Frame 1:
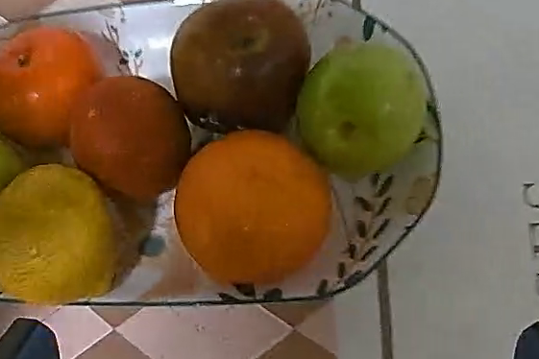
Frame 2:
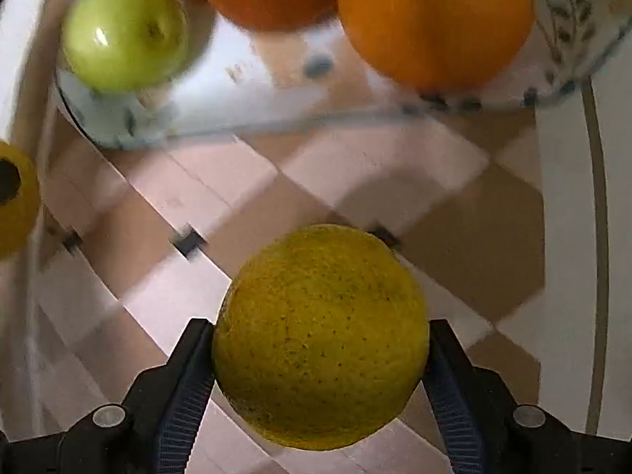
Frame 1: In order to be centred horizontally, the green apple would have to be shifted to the left.
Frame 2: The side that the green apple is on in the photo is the left.
